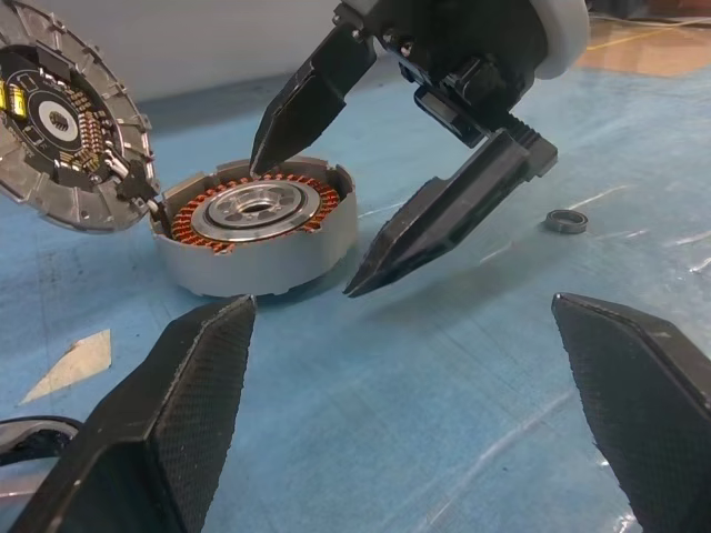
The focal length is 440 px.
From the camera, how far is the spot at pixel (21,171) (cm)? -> 14.2cm
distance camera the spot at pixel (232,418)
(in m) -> 0.089m
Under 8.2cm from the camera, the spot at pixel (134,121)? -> no
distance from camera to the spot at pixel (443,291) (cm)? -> 18.6cm
